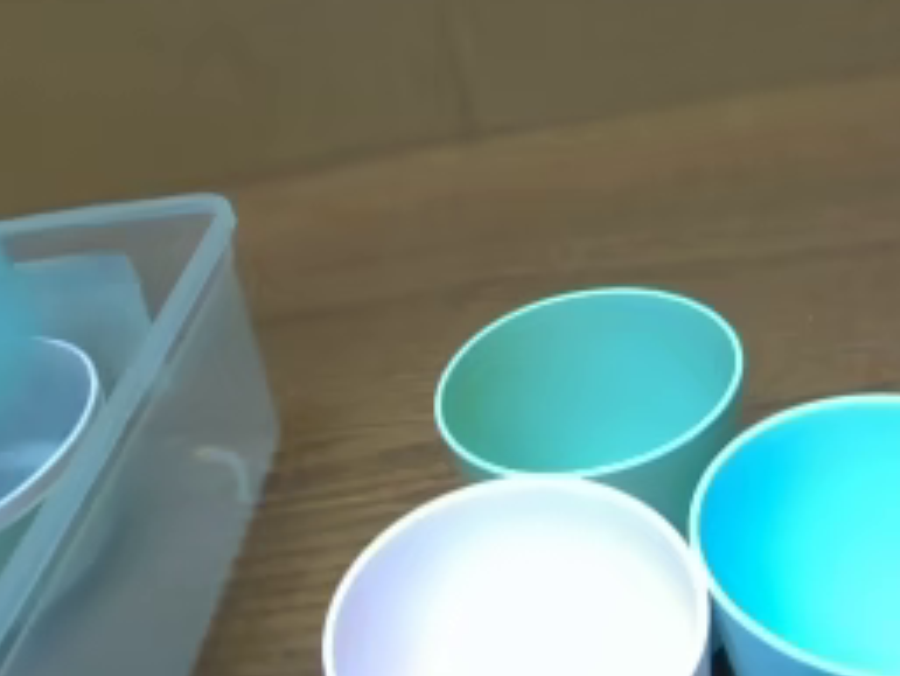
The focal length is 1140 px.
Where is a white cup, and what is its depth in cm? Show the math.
Pixel: (523, 611)
Endpoints: (323, 646), (709, 646)
Span in the image = 709 − 323 = 386 px
Real span ≈ 7.4 cm
Distance = focal length × real span ÷ span in the image = 1140 × 7.4 ÷ 386 = 21.9 cm
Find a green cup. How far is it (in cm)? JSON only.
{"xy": [593, 390], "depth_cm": 32.7}
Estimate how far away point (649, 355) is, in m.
0.315
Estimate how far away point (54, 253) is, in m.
0.435
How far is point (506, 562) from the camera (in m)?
0.245
